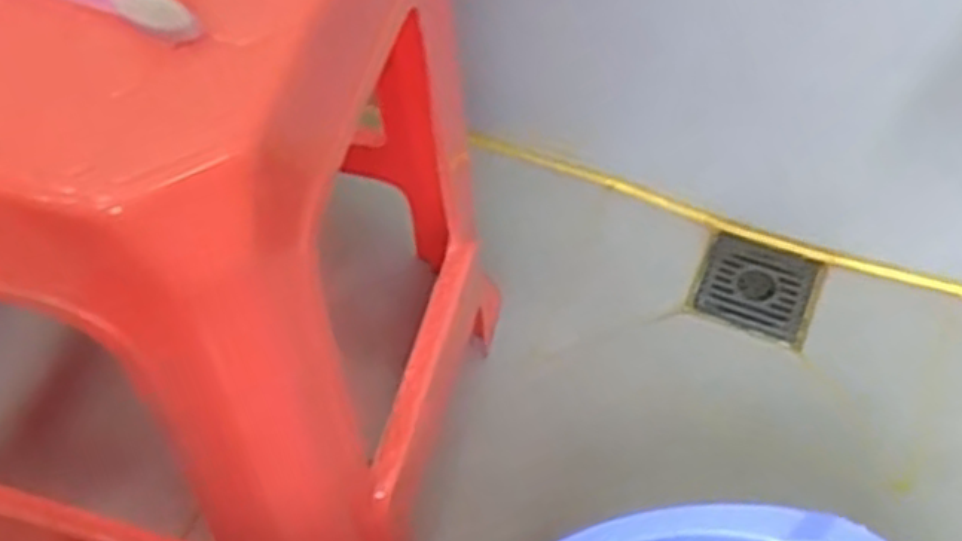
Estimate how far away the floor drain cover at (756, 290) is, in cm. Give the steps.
Edge pixels: (698, 269), (814, 308)
Real size ≈ 10.6 cm
Size in pixels = sqrt((814 - 698)^2 + (308 - 269)^2) = 122 px
Focal length ≈ 980 px
Distance = focal length * real size / size in pixels = 980 * 10.6 / 122 = 85.1 cm
